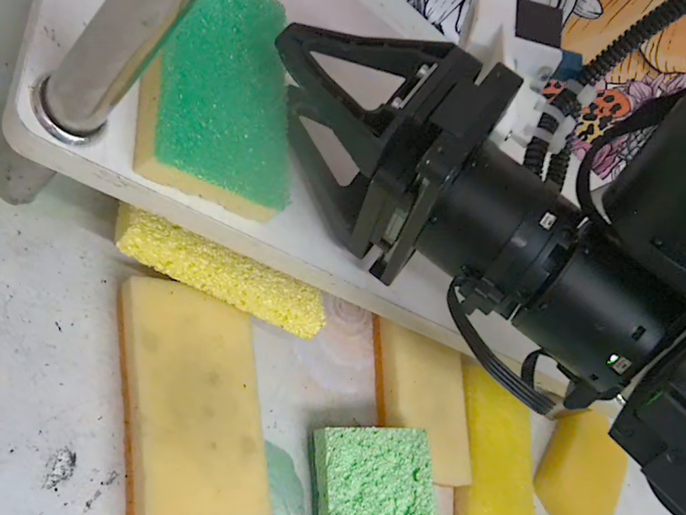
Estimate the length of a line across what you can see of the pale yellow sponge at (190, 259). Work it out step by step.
Actual span ≈ 12.1 cm
Opposite edges: (116, 226), (324, 319)
Apparent span = √((324 - 116)² + (319 - 226)²) = 228 px
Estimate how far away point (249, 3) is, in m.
0.340
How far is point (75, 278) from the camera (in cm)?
32.7
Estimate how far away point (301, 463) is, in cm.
38.8
